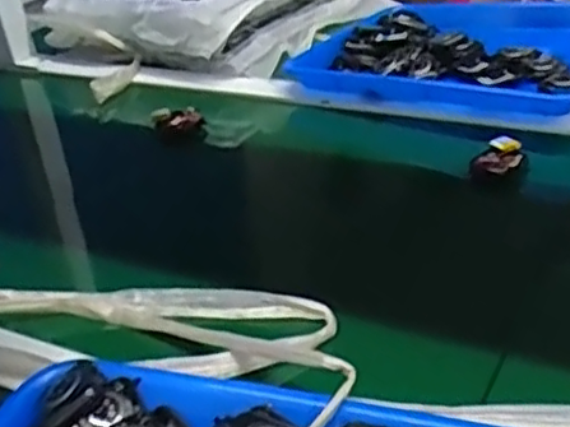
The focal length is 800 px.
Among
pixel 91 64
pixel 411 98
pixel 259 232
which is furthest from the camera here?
pixel 259 232

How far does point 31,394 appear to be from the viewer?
0.452 meters

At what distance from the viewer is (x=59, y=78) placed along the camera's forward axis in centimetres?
101.8

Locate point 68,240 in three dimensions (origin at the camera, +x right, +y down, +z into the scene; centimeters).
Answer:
(-27.3, 3.3, 102.4)

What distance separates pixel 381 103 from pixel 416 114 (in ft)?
0.115

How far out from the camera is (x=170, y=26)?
87.4cm

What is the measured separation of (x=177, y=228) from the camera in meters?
1.411

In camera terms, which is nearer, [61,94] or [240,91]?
[240,91]

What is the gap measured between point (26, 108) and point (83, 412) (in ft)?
2.158

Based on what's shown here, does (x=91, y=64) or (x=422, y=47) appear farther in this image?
(x=91, y=64)

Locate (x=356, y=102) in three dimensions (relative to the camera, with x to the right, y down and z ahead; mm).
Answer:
(71, -110, 788)

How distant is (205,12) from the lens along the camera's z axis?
2.787ft

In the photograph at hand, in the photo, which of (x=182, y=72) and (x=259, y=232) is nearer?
(x=182, y=72)

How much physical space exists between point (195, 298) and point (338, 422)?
7.23 inches

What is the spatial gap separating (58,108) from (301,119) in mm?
373

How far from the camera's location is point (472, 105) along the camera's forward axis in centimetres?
73.2

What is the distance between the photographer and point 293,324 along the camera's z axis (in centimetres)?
51.4

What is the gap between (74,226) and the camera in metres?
1.059

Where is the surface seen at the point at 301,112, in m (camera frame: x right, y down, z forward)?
(0.018, -0.107, 0.848)

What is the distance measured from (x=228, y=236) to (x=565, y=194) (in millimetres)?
1453

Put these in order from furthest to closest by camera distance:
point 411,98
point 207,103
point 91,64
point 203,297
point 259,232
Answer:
1. point 259,232
2. point 91,64
3. point 207,103
4. point 411,98
5. point 203,297

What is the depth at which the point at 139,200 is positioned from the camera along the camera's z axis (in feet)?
4.158

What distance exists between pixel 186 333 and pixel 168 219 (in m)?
0.852
